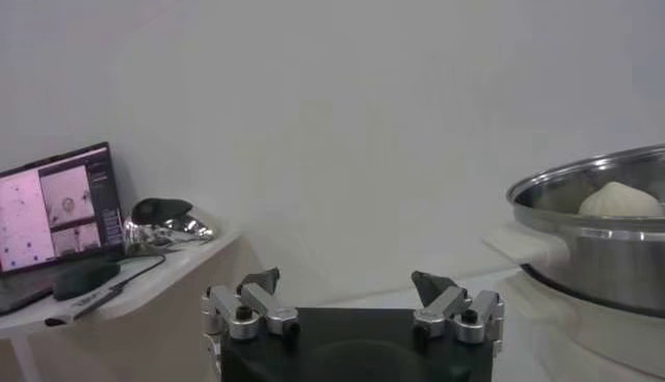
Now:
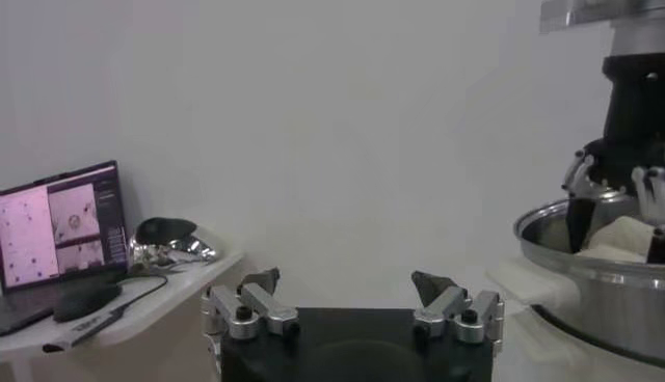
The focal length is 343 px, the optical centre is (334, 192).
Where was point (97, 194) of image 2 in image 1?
[90, 176]
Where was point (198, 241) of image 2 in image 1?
[195, 220]
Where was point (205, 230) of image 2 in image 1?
[201, 210]
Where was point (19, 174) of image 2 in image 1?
[8, 158]
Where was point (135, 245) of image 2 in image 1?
[131, 226]
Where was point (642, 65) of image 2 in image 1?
moved
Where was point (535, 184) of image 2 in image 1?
[528, 157]
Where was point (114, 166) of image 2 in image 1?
[106, 148]
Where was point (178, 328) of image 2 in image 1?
[177, 308]
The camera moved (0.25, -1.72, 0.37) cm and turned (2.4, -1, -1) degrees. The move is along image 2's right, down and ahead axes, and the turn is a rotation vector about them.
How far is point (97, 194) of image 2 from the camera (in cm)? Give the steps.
In image 1: (90, 176)
Lens distortion: small
Corrected for the turn = (90, 176) rotated by (-2.4, 1, 1) degrees = (99, 186)
Shift in y = 186 − 194 = -8 px, too small to triangulate
Depth ≈ 71.0 cm
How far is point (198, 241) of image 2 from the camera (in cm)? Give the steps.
In image 1: (195, 220)
Lens distortion: small
Corrected for the turn = (195, 220) rotated by (-2.4, 1, 1) degrees = (201, 232)
Shift in y = 232 − 241 = -9 px, too small to triangulate
Depth ≈ 66.0 cm
